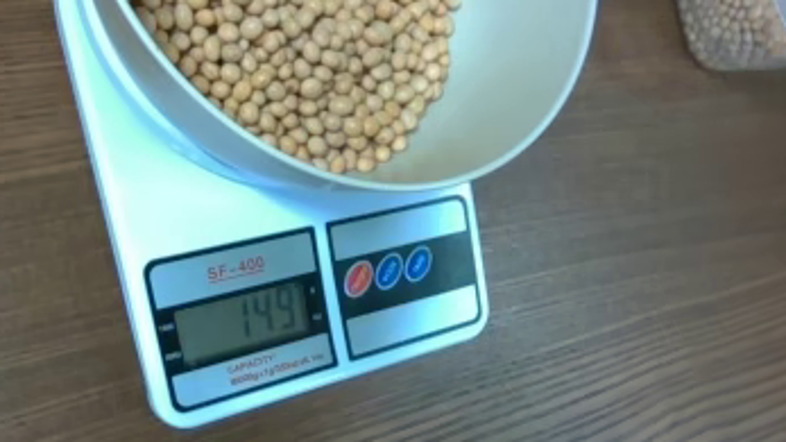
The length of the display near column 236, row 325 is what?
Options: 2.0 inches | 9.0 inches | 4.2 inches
2.0 inches
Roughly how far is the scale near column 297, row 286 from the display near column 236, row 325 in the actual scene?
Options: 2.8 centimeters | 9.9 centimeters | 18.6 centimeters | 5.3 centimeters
2.8 centimeters
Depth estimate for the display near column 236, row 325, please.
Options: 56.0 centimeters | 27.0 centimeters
27.0 centimeters
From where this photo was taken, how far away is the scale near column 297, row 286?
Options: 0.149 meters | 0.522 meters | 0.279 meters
0.279 meters
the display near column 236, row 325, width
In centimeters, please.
2.1 centimeters
